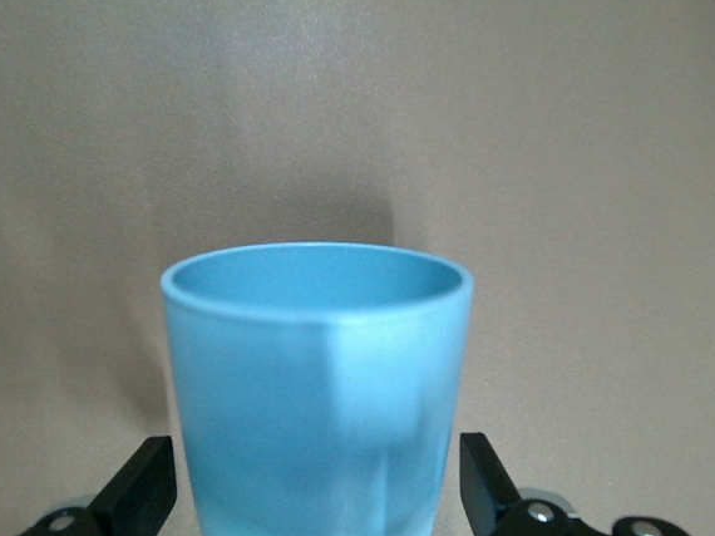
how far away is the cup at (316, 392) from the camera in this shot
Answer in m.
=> 0.101
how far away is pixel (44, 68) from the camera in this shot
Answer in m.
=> 0.150
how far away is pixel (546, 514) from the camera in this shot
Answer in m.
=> 0.103
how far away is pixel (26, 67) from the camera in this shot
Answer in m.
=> 0.149
